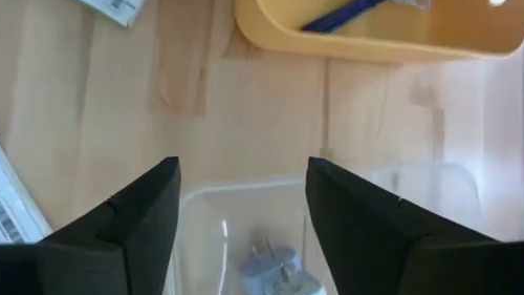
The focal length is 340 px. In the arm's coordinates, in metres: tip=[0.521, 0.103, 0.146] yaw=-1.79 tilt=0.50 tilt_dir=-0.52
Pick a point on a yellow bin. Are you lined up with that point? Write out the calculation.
Yellow bin: at (466, 28)
Spot straight below the gripper: (199, 164)
Offset right in the picture ≈ 0.209 m
Offset up in the picture ≈ 0.108 m
Picture right, in the arm's axes = (cos(yaw), sin(yaw)) = (cos(-1.79), sin(-1.79)) = (-0.217, -0.976)
Picture up, in the arm's axes = (-sin(yaw), cos(yaw)) = (0.976, -0.217)
Move = offset right · picture right + offset up · picture up = 0.209 · (-0.217, -0.976) + 0.108 · (0.976, -0.217) = (0.060, -0.227) m
Goal = tip + move = (0.521, 0.103) + (0.060, -0.227) = (0.581, -0.124) m
Distance to move = √(0.060² + (-0.227)²) = 0.235 m
Lined up (within 0.02 m)? 0.235 ≥ 0.02, so no
